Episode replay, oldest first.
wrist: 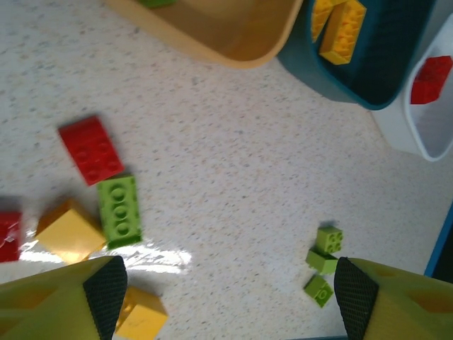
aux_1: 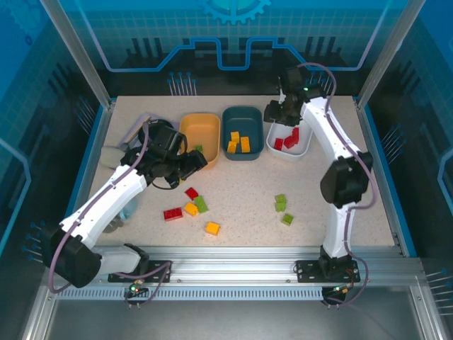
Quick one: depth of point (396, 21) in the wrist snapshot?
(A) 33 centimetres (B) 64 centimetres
(A) 33 centimetres
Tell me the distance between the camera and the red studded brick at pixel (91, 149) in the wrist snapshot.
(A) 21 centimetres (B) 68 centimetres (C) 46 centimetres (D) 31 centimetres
(A) 21 centimetres
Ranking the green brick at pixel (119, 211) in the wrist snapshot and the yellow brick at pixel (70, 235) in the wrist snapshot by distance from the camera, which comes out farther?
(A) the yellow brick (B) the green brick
(B) the green brick
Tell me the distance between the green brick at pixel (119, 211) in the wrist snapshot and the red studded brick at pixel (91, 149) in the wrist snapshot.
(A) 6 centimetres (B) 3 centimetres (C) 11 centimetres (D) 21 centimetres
(A) 6 centimetres
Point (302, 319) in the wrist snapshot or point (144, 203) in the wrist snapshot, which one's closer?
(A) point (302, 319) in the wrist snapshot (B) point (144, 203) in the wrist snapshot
(B) point (144, 203) in the wrist snapshot
